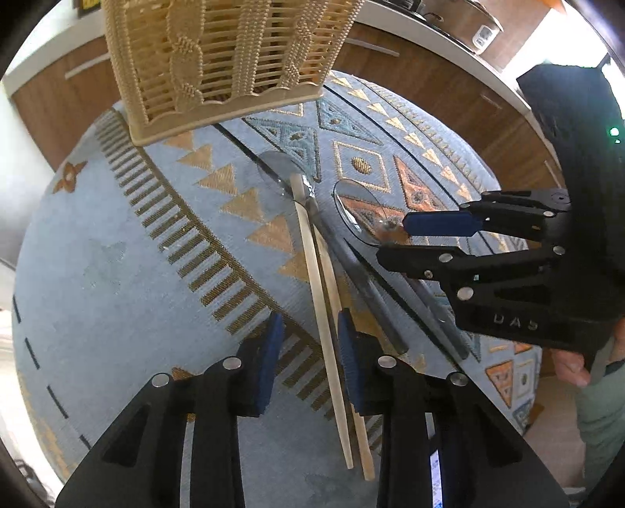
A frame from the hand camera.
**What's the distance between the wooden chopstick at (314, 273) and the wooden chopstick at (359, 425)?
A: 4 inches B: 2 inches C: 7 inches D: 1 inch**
A

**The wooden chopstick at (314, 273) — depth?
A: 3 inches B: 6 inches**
B

